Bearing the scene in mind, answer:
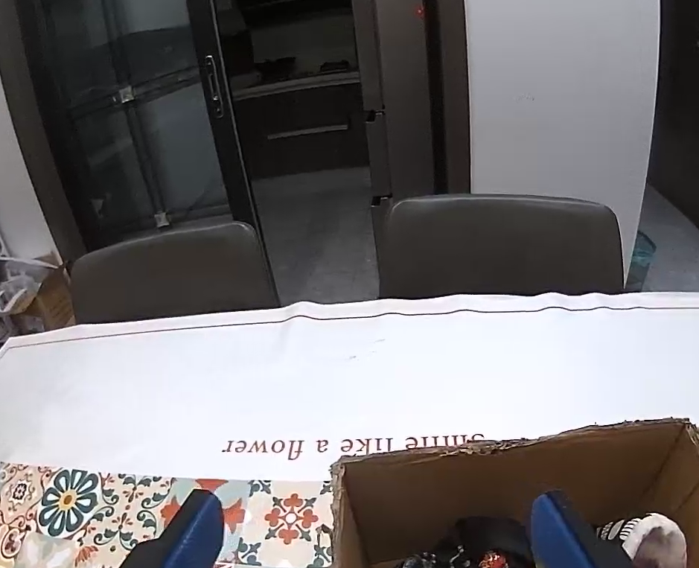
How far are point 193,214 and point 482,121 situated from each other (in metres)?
1.07

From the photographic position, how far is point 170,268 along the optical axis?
707 millimetres

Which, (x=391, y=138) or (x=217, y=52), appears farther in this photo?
(x=391, y=138)

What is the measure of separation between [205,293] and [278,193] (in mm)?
2676

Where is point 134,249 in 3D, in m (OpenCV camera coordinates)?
(-0.357, -0.071, 0.707)

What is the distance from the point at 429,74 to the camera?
4.423 ft

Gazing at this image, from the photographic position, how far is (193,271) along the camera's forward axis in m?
0.70

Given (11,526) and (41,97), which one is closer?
(11,526)

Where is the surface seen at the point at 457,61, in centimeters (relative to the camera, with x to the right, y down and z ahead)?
(29.0, -64.9, 117.7)

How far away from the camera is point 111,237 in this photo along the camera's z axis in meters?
1.75

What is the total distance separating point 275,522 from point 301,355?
0.24 m

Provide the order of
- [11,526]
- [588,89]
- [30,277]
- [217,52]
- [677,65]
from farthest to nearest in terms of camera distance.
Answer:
[677,65] → [30,277] → [217,52] → [588,89] → [11,526]

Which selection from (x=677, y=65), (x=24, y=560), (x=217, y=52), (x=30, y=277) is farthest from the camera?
(x=677, y=65)

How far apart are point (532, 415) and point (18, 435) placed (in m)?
0.69

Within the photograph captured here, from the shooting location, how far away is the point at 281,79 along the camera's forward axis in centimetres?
316.4

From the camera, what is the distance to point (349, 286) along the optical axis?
206.1 cm

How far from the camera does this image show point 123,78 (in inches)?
53.78

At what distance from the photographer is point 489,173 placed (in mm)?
1344

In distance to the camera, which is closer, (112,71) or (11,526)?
(11,526)

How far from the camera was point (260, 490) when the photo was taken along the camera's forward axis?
40.6 centimetres

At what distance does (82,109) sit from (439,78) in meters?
1.26

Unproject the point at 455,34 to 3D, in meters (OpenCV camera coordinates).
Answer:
(0.279, -0.719, 1.135)

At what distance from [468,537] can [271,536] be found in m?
0.19
